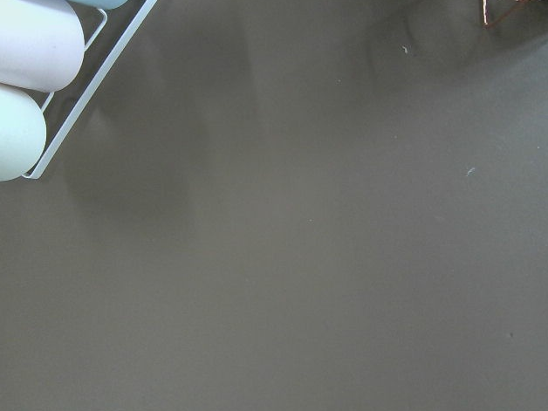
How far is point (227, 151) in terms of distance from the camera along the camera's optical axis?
403 millimetres

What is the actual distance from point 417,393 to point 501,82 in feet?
1.056

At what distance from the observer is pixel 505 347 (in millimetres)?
402

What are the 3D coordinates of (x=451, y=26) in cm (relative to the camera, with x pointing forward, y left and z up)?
(40.8, -17.8, 18.0)

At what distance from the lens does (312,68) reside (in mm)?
406

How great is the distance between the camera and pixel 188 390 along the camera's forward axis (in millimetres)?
398

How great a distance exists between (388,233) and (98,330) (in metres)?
0.302

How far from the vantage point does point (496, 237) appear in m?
0.404

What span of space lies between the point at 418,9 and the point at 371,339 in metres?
0.333

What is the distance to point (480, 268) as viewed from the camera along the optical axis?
0.404 meters

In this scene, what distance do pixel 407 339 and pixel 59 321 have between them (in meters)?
0.344

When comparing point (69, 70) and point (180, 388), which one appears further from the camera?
point (180, 388)

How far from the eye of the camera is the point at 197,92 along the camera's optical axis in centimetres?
40.4

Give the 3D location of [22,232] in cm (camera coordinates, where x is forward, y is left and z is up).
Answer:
(39.9, 24.9, -2.7)

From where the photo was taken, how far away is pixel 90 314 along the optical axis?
0.399 meters

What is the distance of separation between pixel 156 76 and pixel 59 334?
27.3cm

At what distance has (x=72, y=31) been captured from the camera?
11.93 inches

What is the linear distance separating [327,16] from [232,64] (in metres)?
0.107

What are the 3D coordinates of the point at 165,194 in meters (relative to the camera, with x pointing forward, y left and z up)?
(0.402, 0.107, 0.011)
